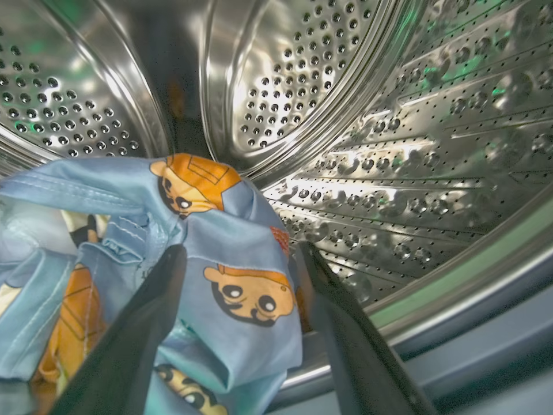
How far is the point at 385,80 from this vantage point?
0.28m

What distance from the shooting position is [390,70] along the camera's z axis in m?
0.28

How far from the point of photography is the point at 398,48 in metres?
0.27

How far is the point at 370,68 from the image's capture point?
0.924 feet
